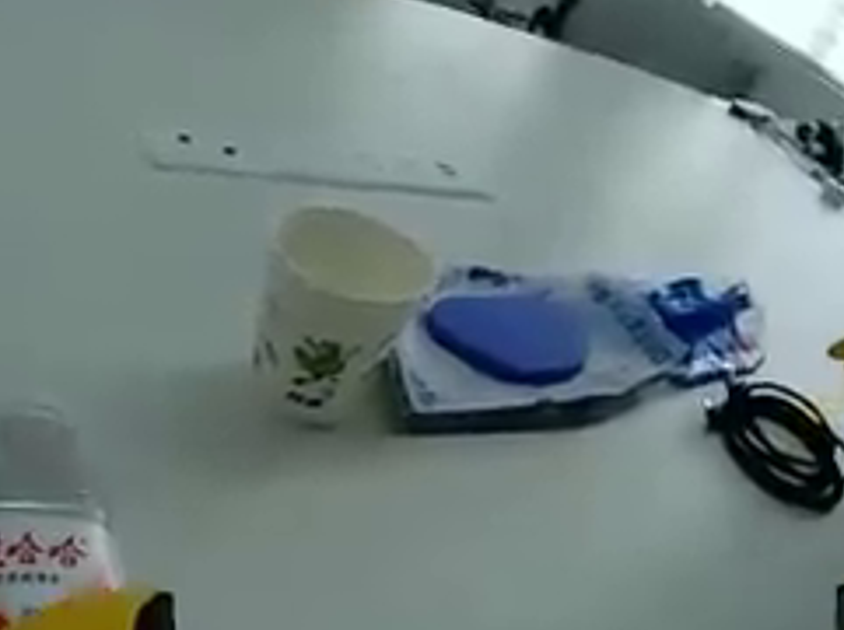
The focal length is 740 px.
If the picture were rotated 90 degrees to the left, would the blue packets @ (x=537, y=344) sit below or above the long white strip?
above

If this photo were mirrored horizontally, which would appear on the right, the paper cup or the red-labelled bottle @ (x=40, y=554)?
the red-labelled bottle

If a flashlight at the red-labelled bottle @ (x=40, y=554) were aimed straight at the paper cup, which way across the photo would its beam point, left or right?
right

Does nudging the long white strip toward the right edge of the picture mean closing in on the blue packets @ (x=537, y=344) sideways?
yes

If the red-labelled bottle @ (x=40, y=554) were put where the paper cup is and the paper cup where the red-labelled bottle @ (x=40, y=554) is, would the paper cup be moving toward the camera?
yes

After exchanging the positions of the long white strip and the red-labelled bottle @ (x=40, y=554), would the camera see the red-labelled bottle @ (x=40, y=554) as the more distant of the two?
yes

